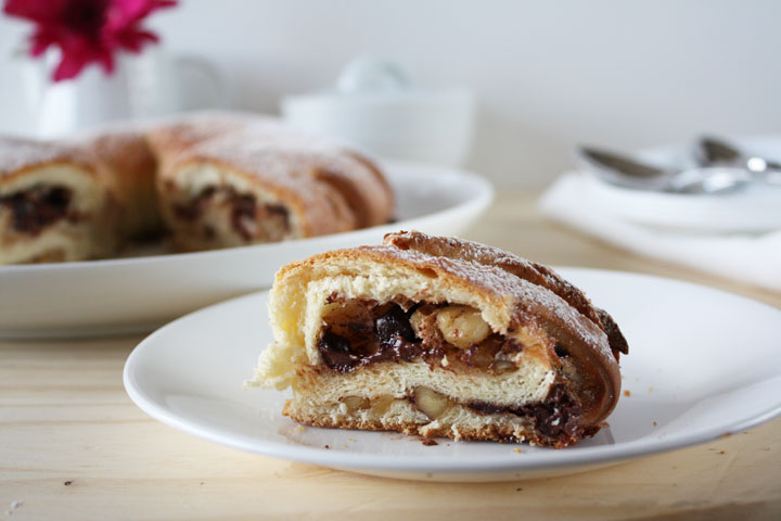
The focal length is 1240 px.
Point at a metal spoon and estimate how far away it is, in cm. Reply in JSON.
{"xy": [661, 175], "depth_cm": 68.3}
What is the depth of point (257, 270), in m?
0.479
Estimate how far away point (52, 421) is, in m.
0.402
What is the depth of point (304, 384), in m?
0.389
